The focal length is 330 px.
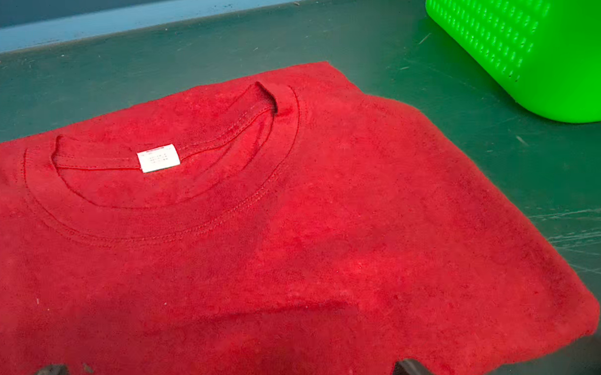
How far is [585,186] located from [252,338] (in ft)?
0.704

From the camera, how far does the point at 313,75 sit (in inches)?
10.70

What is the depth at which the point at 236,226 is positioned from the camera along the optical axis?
0.611ft

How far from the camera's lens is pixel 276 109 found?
0.244 metres

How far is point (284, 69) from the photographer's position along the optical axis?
0.275 metres

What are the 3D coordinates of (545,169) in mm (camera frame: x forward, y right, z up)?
(239, 147, 12)

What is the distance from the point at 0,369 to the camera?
13.2 cm

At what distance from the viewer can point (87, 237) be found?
0.173 meters

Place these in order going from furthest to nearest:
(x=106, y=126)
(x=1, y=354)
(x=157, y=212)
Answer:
1. (x=106, y=126)
2. (x=157, y=212)
3. (x=1, y=354)

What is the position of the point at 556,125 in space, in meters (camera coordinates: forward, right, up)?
(0.265, 0.171, 0.042)

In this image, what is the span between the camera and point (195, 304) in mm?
159

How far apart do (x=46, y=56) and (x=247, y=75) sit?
0.645ft

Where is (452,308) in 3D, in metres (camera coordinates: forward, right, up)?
(0.175, 0.067, -0.051)

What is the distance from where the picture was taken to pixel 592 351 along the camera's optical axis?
0.179 meters

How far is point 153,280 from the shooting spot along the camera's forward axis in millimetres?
165

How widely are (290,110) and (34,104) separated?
0.692ft

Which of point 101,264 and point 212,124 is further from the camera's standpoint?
point 212,124

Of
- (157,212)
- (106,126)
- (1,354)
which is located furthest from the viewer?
(106,126)

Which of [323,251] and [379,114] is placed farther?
[379,114]

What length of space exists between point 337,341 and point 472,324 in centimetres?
6.2

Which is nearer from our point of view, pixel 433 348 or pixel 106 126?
pixel 433 348

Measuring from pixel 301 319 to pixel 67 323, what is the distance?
113 mm

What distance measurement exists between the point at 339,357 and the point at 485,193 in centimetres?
12.6
